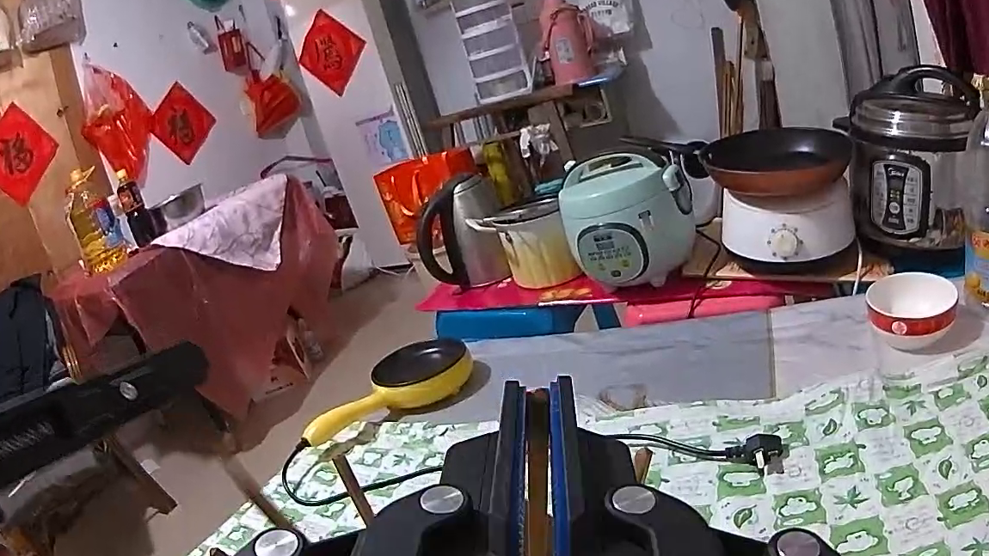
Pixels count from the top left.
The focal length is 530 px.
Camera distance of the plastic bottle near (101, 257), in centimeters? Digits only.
121.8

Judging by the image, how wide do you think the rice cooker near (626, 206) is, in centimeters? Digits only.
20.9

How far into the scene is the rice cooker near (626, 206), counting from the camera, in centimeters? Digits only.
80.2

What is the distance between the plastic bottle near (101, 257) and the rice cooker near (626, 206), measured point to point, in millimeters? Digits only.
1542

